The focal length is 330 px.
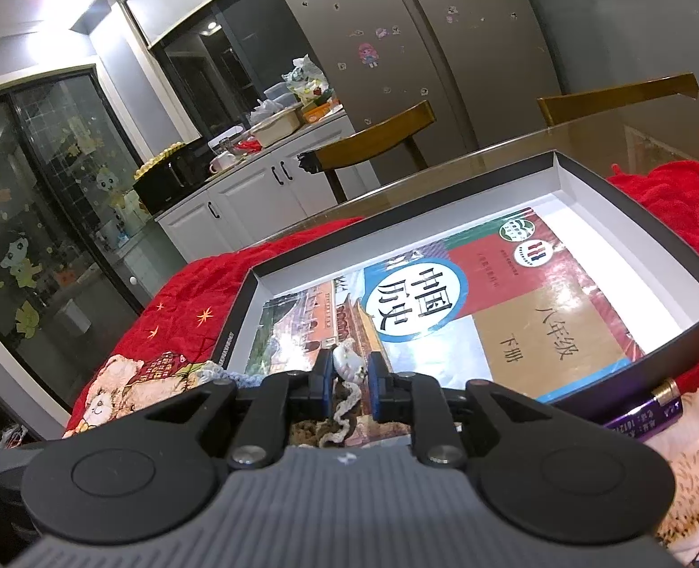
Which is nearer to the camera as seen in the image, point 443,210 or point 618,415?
point 618,415

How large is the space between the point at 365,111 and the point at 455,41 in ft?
1.562

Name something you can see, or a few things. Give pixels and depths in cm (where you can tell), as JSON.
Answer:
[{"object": "battery", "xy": [644, 412]}, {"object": "textbook", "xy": [464, 316], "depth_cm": 21.0}, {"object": "brown cord", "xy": [307, 430]}]

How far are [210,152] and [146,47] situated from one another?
3.367ft

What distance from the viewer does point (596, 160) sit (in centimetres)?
30.2

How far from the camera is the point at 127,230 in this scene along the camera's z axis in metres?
1.852

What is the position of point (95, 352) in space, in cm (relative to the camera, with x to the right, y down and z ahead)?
(-134.8, 37.2, 137.6)

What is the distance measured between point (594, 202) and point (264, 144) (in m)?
1.787

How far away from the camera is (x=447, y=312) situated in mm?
220

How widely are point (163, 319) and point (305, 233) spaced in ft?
0.872

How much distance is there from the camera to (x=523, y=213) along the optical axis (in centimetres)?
25.6

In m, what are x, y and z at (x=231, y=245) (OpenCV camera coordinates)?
(-0.743, -0.240, 2.007)

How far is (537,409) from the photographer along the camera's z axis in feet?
0.220

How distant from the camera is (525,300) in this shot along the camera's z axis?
0.636 feet

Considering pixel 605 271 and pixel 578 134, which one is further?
pixel 578 134

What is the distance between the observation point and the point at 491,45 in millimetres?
987

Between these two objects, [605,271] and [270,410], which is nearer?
[270,410]

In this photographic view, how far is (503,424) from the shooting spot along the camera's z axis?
0.062 meters
